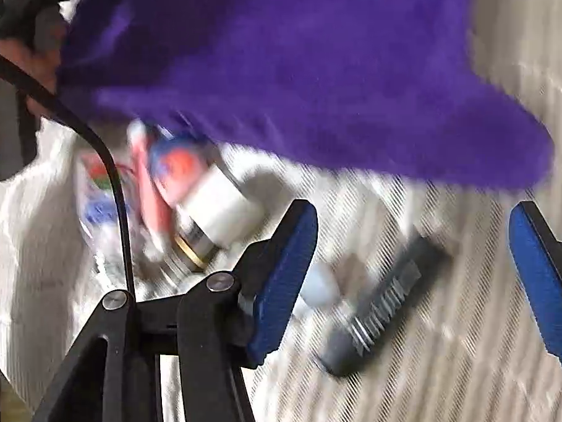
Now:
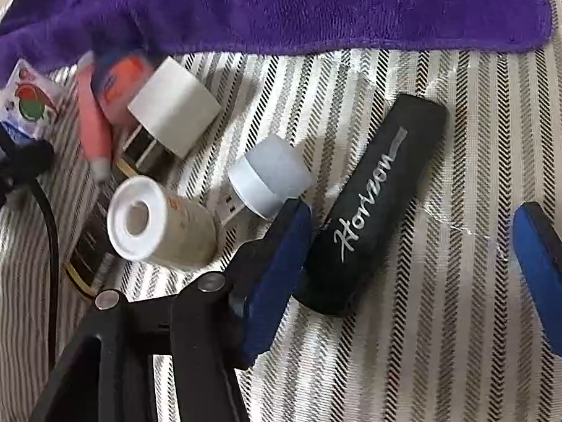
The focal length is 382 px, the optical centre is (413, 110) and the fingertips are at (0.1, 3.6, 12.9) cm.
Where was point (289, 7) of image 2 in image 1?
[320, 141]
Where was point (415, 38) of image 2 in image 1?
[425, 172]
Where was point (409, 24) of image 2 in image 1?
[421, 161]
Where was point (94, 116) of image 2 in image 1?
[152, 194]
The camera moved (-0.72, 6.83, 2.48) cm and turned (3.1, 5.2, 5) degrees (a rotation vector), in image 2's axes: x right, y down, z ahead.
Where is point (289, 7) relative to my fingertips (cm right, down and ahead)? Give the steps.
In image 1: (320, 141)
Lens distortion: small
With the camera's turn undone = (320, 141) rotated by (-3.1, -5.2, -5) degrees = (286, 173)
Shift in y = 173 - 7 = 166 px
Pixels from centre = 173 - 110 = 63 px
Depth = (focal length * move down - pixels from centre * move ahead) / shift = (382 * 6.83 - 63 * 2.48) / 166 = (2609.06 - 156.24) / 166 = 2452.82 / 166 = 14.8 cm
Right of the camera ≈ -5.1 cm
Down from the camera ≈ -4.2 cm
From the fingertips = (right, down, depth) - fingertips = (-5.1, -4.2, 14.8) - (0.1, 3.6, 12.9) = (-5.2, -7.8, 1.9) cm
Between the fingers? no
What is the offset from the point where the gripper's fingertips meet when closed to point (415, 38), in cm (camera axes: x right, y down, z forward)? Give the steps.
In image 1: (425, 172)
Lens distortion: small
With the camera's turn undone = (425, 172) rotated by (-3.1, -5.2, -5) degrees = (397, 194)
Shift in y = 194 - 38 = 156 px
Pixels from centre = 194 - 110 = 84 px
Depth = (focal length * move down - pixels from centre * move ahead) / shift = (382 * 6.83 - 84 * 2.48) / 156 = (2609.06 - 208.32) / 156 = 2400.74 / 156 = 15.4 cm
Right of the camera = (x - centre x) * depth / focal length = (415 - 413) * 15.4 / 382 = 0.1 cm
Down from the camera = (y - centre y) * depth / focal length = (38 - 110) * 15.4 / 382 = -2.9 cm
From the fingertips = (right, down, depth) - fingertips = (0.1, -2.9, 15.4) - (0.1, 3.6, 12.9) = (0.0, -6.5, 2.5) cm
Between the fingers? no
